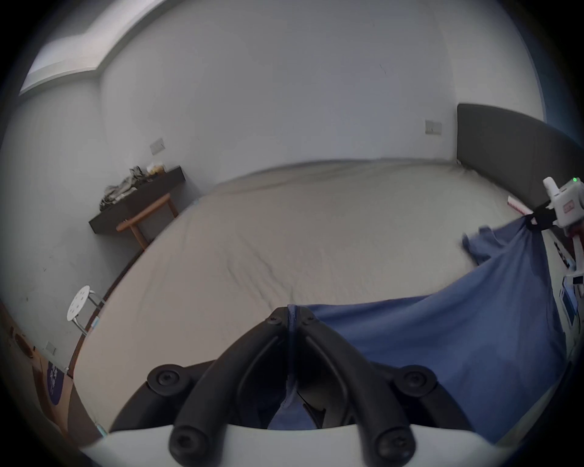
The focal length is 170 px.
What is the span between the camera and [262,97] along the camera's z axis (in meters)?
0.880

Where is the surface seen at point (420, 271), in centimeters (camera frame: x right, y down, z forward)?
(27.6, 7.9, 29.9)

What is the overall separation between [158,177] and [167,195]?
0.185 metres

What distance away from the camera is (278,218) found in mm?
589

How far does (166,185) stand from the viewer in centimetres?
102.9

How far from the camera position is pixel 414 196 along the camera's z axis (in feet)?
1.810

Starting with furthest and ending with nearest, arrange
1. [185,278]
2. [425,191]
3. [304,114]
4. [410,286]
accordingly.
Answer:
[304,114]
[425,191]
[185,278]
[410,286]

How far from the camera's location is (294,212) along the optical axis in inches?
23.90

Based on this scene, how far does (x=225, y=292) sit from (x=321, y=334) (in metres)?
0.342

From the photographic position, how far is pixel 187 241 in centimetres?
58.6

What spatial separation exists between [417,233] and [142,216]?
1225 millimetres

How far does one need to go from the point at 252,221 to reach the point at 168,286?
1.166 ft

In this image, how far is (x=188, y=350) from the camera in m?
0.245

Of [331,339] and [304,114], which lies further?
[304,114]

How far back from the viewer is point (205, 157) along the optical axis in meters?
1.129

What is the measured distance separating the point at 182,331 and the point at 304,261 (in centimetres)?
32.3

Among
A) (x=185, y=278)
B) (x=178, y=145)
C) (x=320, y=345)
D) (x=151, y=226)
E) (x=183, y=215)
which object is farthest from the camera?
(x=151, y=226)

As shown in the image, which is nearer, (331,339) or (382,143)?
(331,339)

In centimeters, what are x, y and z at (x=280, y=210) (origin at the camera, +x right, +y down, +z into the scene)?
(-4.4, -8.9, 63.6)

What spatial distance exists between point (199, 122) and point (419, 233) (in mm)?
1428

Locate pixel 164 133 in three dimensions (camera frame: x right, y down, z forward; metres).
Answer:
(-1.043, -0.817, 0.993)

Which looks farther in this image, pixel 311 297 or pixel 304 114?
pixel 304 114

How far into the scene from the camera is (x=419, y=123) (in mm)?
850
